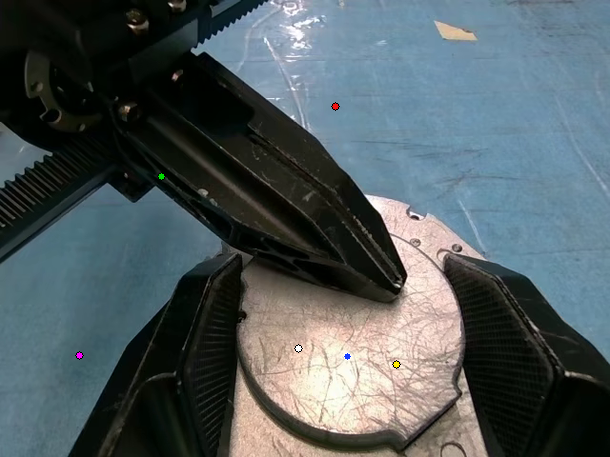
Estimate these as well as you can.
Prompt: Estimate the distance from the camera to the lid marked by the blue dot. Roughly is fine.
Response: 8 cm

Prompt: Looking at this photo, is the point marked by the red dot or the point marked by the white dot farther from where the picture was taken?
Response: the point marked by the red dot

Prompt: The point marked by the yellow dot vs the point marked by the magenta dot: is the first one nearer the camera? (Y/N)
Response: Y

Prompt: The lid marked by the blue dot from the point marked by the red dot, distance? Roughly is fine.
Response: 16 cm

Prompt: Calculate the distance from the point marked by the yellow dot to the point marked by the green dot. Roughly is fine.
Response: 7 cm

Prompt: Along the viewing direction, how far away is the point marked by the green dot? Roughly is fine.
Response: 8 cm

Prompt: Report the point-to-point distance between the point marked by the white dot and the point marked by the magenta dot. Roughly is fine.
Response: 8 cm

